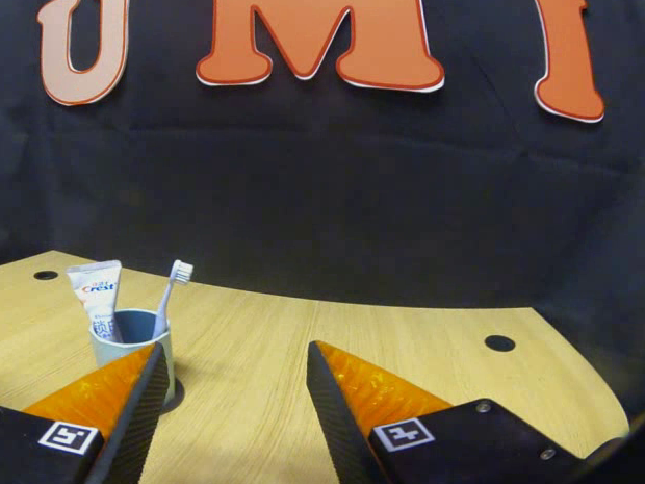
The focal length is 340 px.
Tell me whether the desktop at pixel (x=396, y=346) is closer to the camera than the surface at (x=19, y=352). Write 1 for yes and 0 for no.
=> 0
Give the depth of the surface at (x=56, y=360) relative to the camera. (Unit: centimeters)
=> 27 cm
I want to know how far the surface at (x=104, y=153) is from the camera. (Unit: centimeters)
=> 47 cm
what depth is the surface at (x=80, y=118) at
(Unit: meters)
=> 0.45 m
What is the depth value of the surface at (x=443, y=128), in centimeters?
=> 40 cm
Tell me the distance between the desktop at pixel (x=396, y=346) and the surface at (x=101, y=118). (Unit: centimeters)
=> 62 cm
